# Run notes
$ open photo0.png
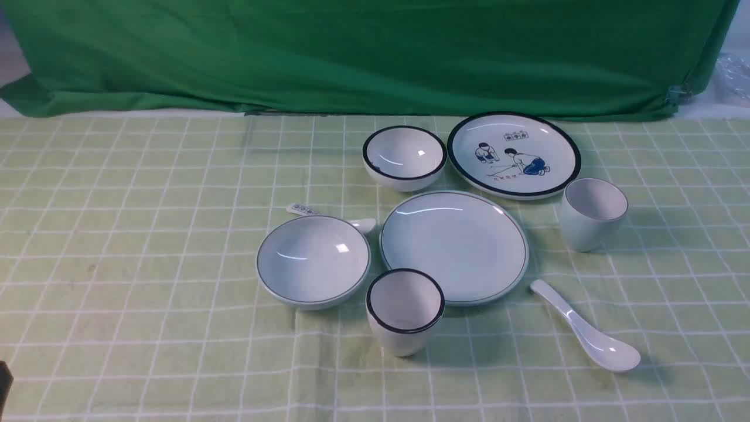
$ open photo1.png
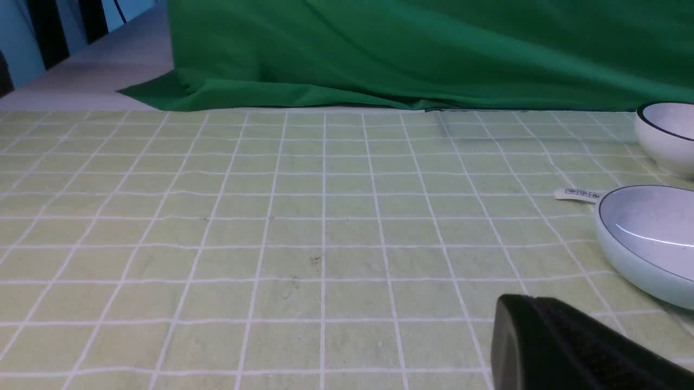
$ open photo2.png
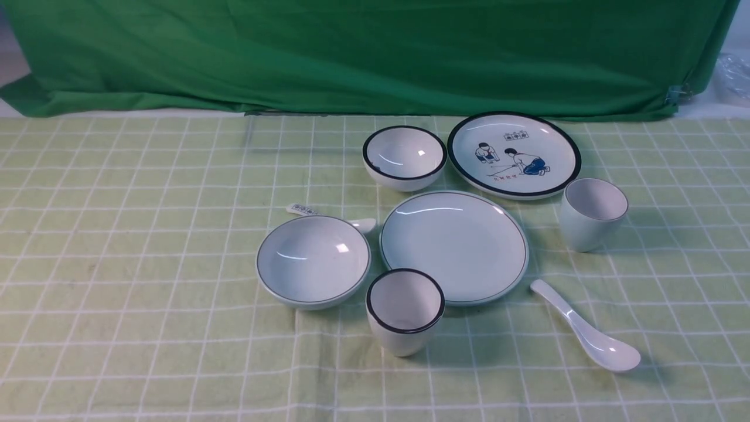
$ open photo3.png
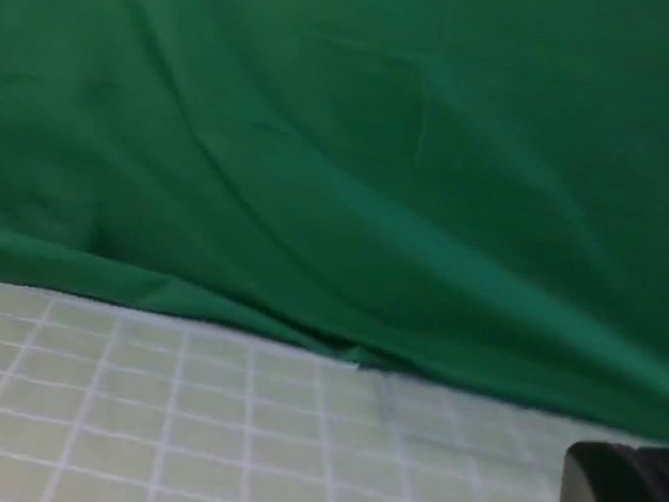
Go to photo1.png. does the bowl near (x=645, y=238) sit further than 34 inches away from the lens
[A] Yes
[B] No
[B]
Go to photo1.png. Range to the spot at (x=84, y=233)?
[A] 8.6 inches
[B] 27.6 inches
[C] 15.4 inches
[C]
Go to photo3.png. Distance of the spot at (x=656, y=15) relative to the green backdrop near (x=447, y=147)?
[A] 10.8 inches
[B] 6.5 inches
[B]
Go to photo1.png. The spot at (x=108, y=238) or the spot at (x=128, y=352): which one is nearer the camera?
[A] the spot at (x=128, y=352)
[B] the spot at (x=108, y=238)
[A]
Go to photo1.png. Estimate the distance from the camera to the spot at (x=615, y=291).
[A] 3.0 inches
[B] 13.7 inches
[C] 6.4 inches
[B]
